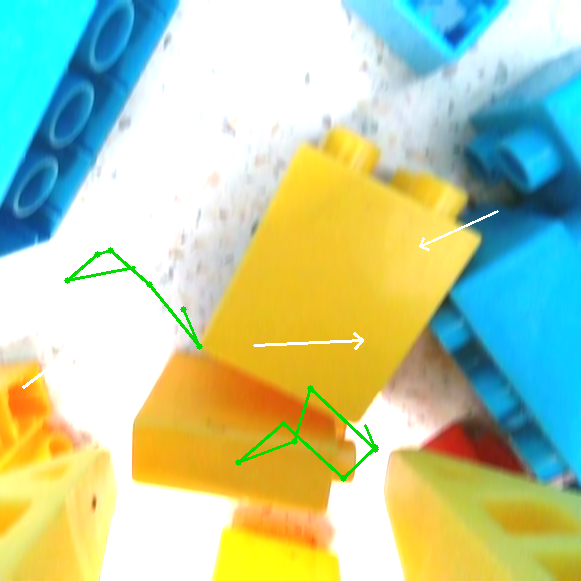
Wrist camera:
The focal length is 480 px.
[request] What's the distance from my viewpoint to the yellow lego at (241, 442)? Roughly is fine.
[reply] 84 millimeters
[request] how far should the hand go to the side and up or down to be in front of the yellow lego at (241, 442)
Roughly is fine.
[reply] 2 millimeters to the left and 11 millimeters up
